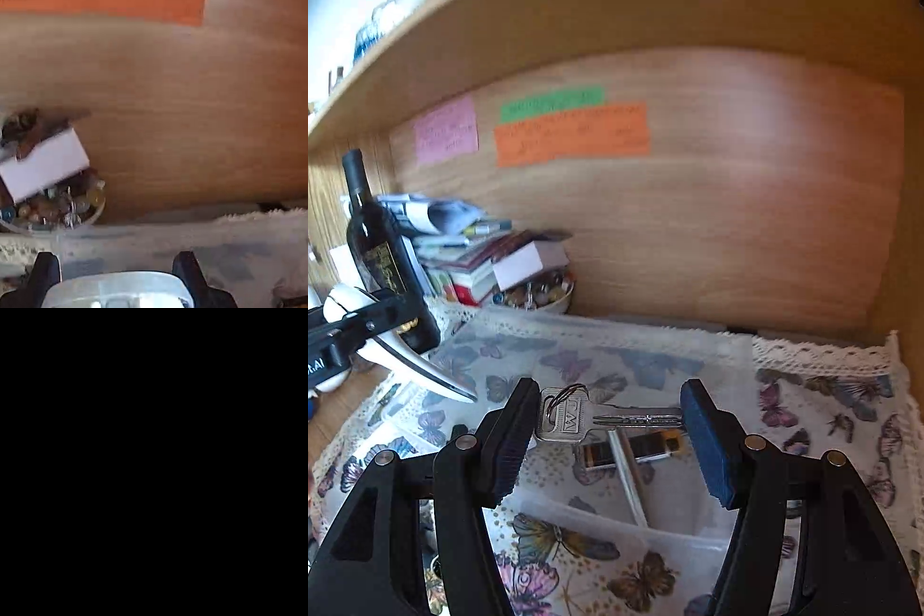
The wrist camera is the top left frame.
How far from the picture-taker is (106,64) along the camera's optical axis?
12.74 inches

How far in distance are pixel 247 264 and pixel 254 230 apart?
0.171ft

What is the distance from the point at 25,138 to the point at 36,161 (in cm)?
2.1

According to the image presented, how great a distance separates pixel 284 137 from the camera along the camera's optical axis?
0.422 meters

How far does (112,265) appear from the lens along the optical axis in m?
0.293

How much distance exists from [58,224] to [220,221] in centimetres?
16.6

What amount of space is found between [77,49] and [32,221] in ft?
0.529

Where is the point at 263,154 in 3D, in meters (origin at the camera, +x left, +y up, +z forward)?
(-0.138, 0.001, 0.424)

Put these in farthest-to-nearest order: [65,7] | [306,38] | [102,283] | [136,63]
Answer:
[306,38] → [136,63] → [65,7] → [102,283]

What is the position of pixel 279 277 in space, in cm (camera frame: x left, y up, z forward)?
(-12.5, -11.7, 30.9)

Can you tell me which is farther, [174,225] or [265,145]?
[265,145]

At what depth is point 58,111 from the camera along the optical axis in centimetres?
33.0

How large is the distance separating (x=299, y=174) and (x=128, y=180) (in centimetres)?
24.5

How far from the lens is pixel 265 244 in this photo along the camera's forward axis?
13.73 inches

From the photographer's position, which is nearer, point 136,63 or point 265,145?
point 136,63

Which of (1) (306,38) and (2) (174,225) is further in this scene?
(1) (306,38)

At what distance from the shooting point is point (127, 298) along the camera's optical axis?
0.270ft

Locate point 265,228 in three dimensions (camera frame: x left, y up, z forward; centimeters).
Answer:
(-12.4, -8.0, 36.6)

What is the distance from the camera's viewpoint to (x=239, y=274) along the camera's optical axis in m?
0.307

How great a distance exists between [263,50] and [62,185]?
0.836 feet

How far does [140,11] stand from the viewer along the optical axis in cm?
30.8

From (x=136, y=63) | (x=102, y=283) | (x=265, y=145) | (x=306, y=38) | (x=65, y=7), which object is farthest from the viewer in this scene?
(x=265, y=145)

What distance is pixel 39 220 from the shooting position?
10.66 inches
